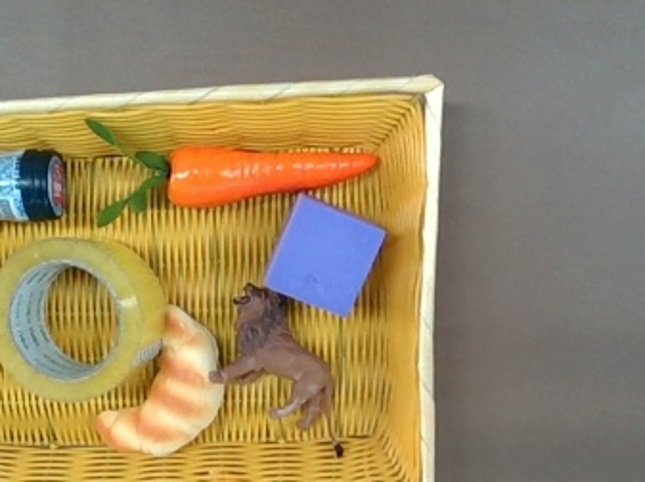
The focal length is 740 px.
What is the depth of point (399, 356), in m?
0.522
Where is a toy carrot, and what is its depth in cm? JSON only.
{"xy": [201, 178], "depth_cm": 49.0}
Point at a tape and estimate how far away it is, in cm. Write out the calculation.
Location: (27, 350)
Edge pixels: (76, 240), (76, 400)
Apparent span = 400 - 240 = 160 px
True span ≈ 10.8 cm
Depth = focal length · true span / apparent span = 740 · 10.8 / 160 = 50.0 cm
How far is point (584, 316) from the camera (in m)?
0.542
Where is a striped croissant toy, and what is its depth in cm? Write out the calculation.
Location: (180, 408)
Edge pixels: (134, 450), (210, 333)
Apparent span = √((210 - 134)² + (450 - 333)²) = 140 px
True span ≈ 10.4 cm
Depth = focal length · true span / apparent span = 740 · 10.4 / 140 = 55.0 cm
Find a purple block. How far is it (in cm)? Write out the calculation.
Location: (326, 251)
Edge pixels: (304, 301), (343, 211)
Apparent span = √((343 - 304)² + (301 - 211)²) = 98 px
True span ≈ 6.2 cm
Depth = focal length · true span / apparent span = 740 · 6.2 / 98 = 46.8 cm
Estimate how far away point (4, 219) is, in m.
0.496
